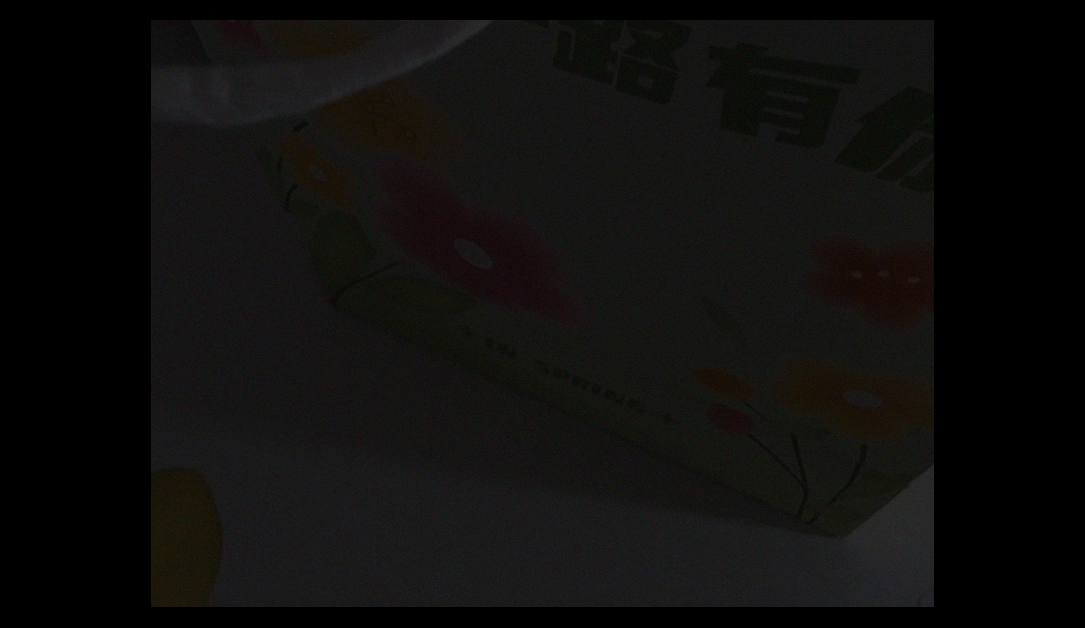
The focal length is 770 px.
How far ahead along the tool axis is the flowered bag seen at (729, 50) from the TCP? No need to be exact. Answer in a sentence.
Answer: The along-axis distance from the fingertips to the flowered bag seen at (729, 50) works out to 4 cm.
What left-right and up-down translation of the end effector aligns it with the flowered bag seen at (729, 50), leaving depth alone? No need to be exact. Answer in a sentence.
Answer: To face the flowered bag seen at (729, 50) head-on, the hand should translate 2 cm right and 5 cm up.
